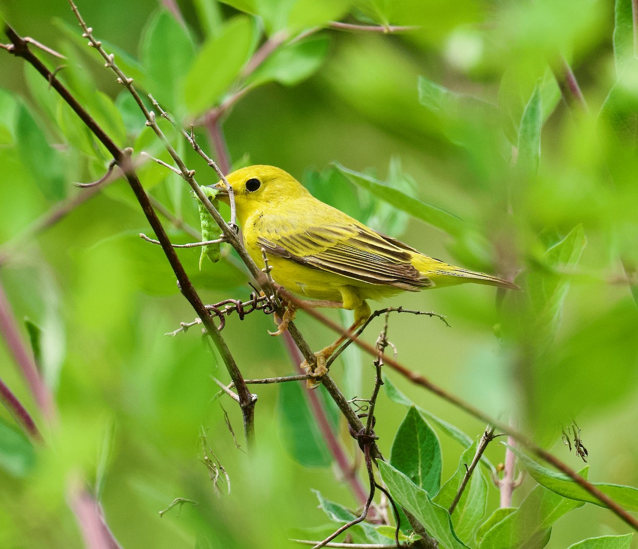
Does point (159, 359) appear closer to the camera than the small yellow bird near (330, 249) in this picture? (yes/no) Yes
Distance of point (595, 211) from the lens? 176 millimetres
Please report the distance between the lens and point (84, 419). 181 millimetres
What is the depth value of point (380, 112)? 179 millimetres
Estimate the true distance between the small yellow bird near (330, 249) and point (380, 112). 210 millimetres
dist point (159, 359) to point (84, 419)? 16 millimetres
